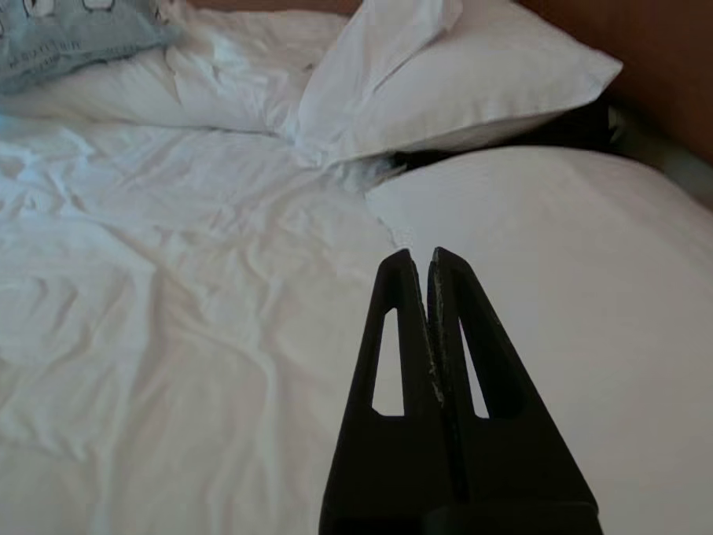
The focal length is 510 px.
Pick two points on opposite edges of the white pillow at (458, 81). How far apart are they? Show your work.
Real size ≈ 52.5 cm
Endpoints: (302, 152), (565, 34)
Size in the image = sqrt((565 - 302)^2 + (152 - 34)^2) = 288 px
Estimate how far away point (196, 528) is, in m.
0.410
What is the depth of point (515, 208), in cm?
52.1
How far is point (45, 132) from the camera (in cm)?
110.1
